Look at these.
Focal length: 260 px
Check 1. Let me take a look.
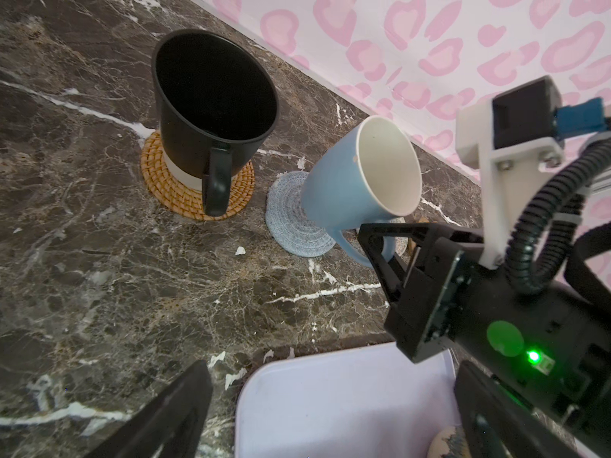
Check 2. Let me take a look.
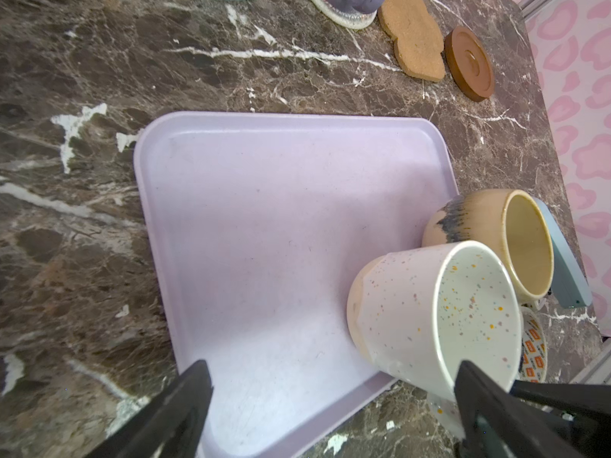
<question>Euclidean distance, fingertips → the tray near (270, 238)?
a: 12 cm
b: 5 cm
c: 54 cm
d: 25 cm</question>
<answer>a</answer>
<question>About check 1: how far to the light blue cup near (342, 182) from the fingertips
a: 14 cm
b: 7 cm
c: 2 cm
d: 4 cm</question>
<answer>a</answer>
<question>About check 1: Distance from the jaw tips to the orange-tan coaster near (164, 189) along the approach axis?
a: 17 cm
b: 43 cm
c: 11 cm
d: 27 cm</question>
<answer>a</answer>
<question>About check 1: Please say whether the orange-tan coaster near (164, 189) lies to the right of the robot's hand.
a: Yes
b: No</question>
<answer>b</answer>
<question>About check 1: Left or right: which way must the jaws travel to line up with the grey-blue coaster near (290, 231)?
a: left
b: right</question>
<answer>a</answer>
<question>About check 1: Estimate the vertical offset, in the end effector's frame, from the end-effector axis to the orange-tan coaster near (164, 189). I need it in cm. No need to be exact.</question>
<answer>Up: 1 cm</answer>
